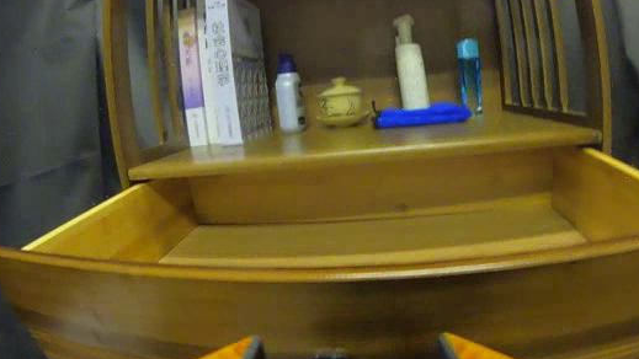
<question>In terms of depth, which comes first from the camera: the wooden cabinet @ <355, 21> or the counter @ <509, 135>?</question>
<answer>counter</answer>
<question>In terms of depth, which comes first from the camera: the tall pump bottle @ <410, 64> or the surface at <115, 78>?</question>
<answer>surface at <115, 78></answer>
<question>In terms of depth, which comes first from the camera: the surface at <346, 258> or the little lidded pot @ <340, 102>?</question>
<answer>surface at <346, 258></answer>
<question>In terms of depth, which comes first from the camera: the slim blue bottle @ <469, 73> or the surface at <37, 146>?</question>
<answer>slim blue bottle @ <469, 73></answer>
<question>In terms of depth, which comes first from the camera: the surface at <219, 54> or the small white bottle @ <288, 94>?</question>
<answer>surface at <219, 54></answer>
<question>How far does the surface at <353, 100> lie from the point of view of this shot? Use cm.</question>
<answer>60.2</answer>
